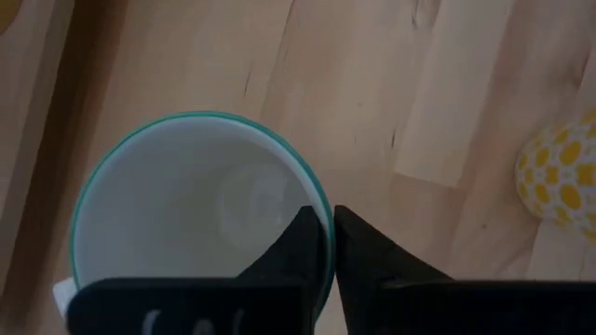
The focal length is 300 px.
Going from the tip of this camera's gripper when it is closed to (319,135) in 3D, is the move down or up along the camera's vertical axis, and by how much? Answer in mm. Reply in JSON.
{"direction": "up", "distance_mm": 42}

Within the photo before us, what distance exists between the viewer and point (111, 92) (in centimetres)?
20.6

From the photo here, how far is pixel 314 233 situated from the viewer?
0.270 feet

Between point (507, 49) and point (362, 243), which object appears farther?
point (507, 49)

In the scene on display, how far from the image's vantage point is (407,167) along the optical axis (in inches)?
7.44

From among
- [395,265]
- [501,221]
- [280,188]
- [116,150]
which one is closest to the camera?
[395,265]

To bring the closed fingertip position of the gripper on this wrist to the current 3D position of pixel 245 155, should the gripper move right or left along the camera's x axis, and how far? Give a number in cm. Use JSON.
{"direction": "left", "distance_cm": 3.4}

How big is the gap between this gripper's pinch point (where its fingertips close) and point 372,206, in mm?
89

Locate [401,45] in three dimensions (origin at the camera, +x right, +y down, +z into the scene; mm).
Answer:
(64, -80, 190)

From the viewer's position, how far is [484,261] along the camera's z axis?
7.25 inches

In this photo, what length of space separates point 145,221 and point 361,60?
6.07 inches

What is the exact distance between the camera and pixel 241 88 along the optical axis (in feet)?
0.65

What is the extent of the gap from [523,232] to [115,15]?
302 mm

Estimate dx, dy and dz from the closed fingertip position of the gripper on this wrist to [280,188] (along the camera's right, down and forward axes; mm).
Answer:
(-19, -11, 33)

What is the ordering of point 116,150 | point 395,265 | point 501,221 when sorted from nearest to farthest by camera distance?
point 395,265 < point 116,150 < point 501,221

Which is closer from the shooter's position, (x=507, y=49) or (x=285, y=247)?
(x=285, y=247)

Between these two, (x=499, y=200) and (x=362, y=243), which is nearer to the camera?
(x=362, y=243)

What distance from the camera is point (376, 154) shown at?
191 millimetres

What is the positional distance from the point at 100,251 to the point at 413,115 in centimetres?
17.6

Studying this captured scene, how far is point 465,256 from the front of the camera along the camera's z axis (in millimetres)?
185

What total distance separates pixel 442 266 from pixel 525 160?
0.260 ft

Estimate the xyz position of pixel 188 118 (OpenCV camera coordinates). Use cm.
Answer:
(-3.5, -1.6, 9.5)

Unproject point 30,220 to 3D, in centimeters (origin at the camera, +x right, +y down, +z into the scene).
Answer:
(-17.3, 3.2, 19.1)

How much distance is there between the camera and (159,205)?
12.1 cm

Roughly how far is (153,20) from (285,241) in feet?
0.66

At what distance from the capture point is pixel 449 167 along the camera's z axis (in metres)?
0.19

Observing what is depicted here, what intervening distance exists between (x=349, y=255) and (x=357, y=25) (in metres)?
0.16
